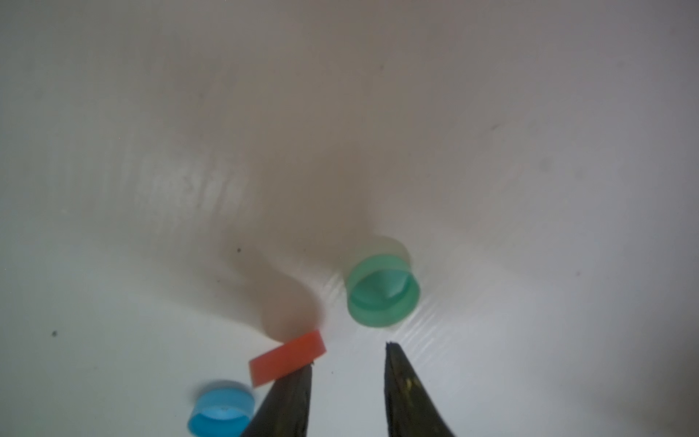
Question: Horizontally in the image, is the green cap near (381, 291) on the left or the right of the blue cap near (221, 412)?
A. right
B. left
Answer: A.

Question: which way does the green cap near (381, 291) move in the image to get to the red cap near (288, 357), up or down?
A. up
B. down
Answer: B.

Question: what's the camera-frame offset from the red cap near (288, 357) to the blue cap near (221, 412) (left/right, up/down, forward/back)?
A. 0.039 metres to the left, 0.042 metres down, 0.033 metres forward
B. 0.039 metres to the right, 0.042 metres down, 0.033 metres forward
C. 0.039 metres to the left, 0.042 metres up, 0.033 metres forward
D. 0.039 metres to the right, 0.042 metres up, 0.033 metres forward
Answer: A.

